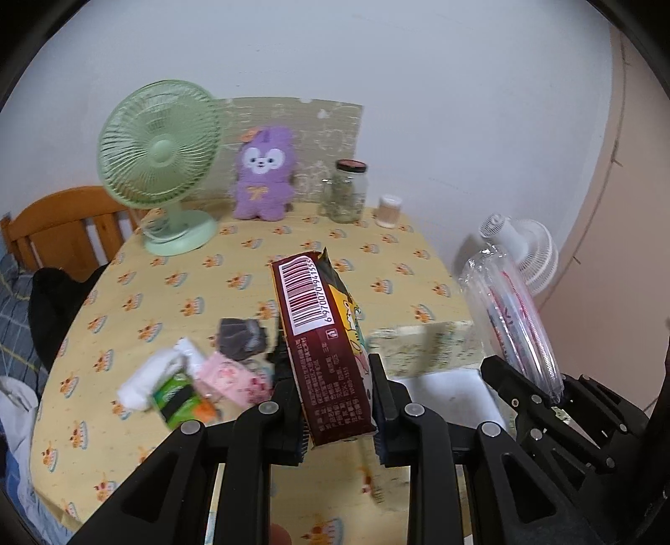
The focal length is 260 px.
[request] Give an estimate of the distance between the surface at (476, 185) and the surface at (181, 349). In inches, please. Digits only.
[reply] 33.4
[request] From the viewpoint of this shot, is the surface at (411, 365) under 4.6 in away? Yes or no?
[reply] No
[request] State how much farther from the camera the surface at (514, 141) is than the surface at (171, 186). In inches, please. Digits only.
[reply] 9.9
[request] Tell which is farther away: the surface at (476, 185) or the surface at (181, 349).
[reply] surface at (476, 185)
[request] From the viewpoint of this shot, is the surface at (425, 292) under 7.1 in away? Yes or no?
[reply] No
